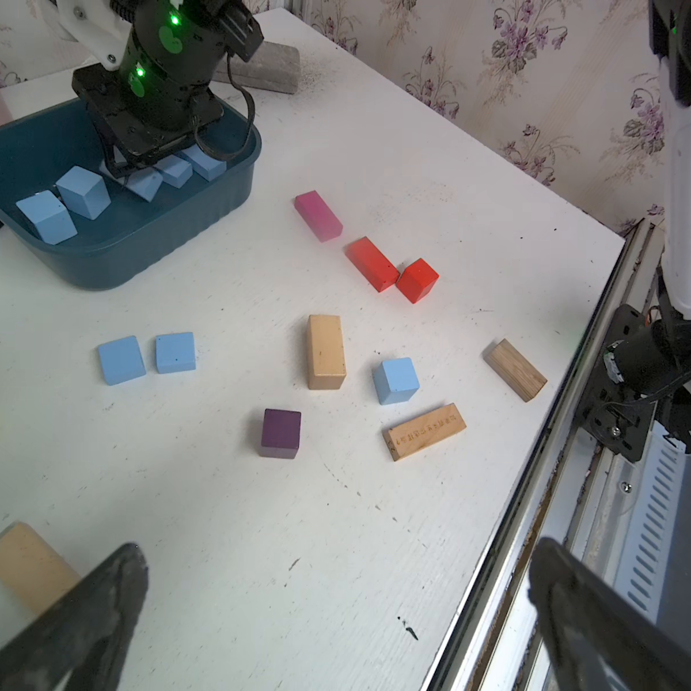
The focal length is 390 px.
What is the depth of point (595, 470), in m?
0.38
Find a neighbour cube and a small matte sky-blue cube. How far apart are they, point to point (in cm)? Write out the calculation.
Neighbour cube: pixel (280, 444), depth ~ 30.0 cm
Small matte sky-blue cube: pixel (395, 375), depth ~ 35.0 cm
Gap across the image ~ 10.6 cm
Depth gap = 35.0 - 30.0 = 5.0 cm
Straight-line distance = sqrt(gap across the image**2 + depth gap**2) = sqrt(10.6**2 + 5.0**2) = 11.7 cm
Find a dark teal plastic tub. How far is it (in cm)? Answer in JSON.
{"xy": [15, 162], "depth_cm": 36.1}
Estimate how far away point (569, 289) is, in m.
0.50
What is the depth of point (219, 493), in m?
0.30
